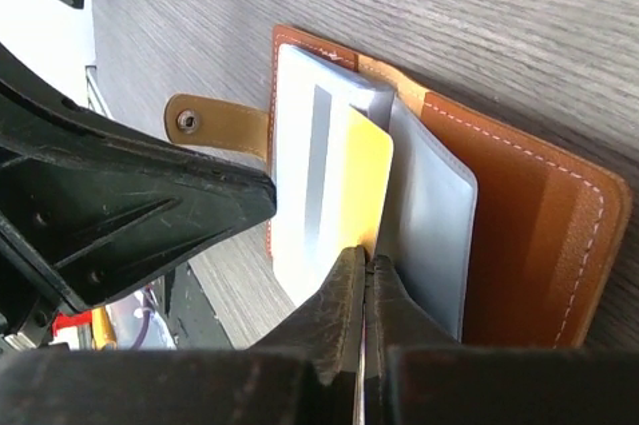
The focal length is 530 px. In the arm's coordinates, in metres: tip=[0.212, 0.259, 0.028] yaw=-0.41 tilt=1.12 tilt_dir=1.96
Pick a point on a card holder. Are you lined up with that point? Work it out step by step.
Card holder: at (552, 213)
Where the gripper would land, going straight down: (409, 252)
Gap right in the picture: about 0.057 m
Gap up in the picture: about 0.025 m
Picture right, in the arm's axes = (cos(yaw), sin(yaw)) = (cos(-0.41), sin(-0.41)) = (0.917, -0.399)
Picture up, in the arm's axes = (-sin(yaw), cos(yaw)) = (0.399, 0.917)
Move = gap right * picture right + gap up * picture up = 0.057 * (0.917, -0.399) + 0.025 * (0.399, 0.917) = (0.062, 0.000) m
New position = tip + move = (0.212, 0.259) + (0.062, 0.000) = (0.274, 0.259) m
Length of the move = sqrt(0.062^2 + 0.000^2) = 0.062 m
Lined up (within 0.02 m)? 0.062 >= 0.02, so no
